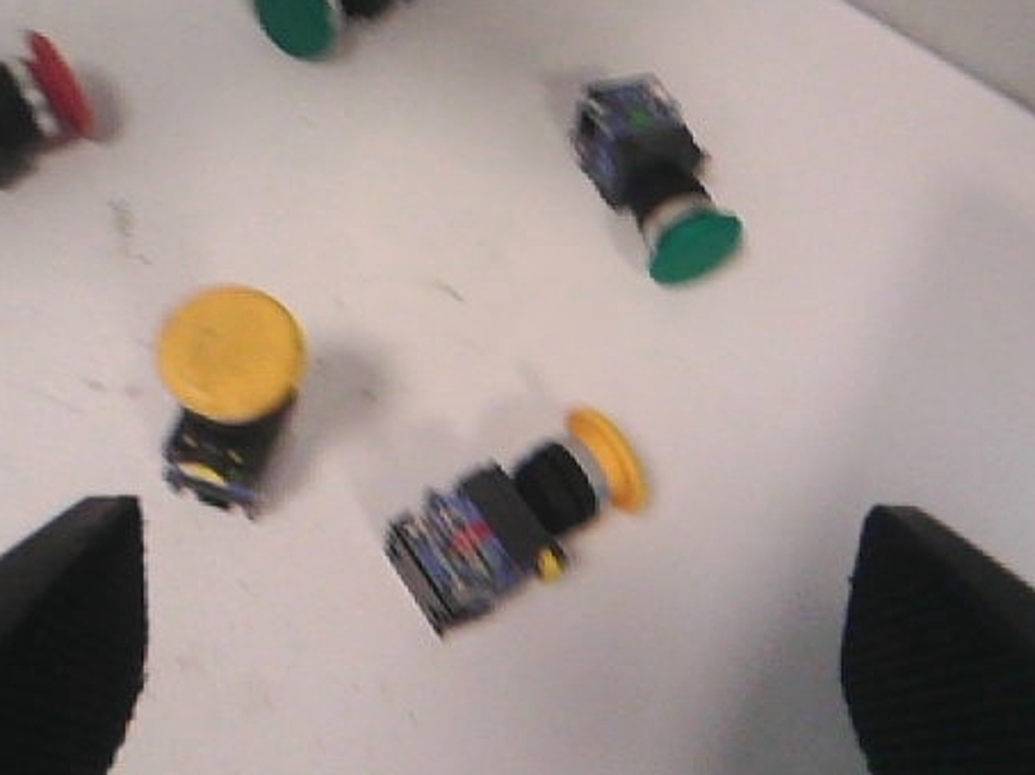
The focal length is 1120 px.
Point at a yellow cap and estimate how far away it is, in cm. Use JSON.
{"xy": [231, 347], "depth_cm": 29.6}
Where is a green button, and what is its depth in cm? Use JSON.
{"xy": [297, 7], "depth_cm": 43.7}
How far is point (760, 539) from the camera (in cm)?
38.5
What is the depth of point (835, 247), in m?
0.456
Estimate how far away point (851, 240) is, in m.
0.460
